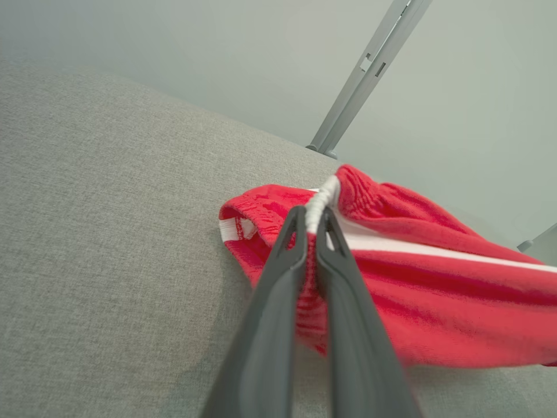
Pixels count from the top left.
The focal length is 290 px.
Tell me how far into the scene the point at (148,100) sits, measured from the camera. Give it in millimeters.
Approximately 357 mm.
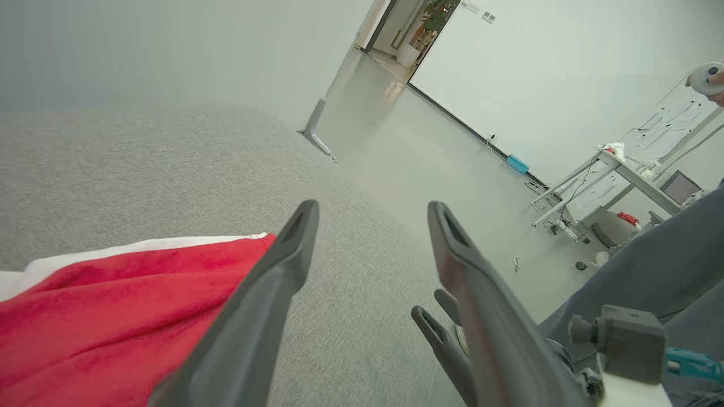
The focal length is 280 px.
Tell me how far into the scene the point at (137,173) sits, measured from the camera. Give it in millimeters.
Approximately 259 mm.
